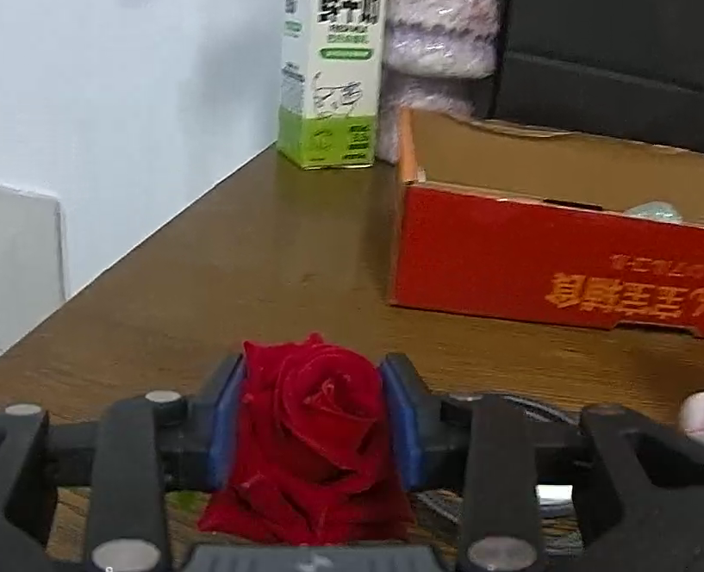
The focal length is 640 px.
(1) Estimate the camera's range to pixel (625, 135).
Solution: about 55.2 centimeters
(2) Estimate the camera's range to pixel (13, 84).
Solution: about 78.8 centimeters
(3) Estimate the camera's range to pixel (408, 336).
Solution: about 33.2 centimeters
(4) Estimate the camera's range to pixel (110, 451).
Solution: about 8.3 centimeters
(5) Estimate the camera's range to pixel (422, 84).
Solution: about 57.3 centimeters
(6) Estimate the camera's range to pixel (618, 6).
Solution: about 50.8 centimeters
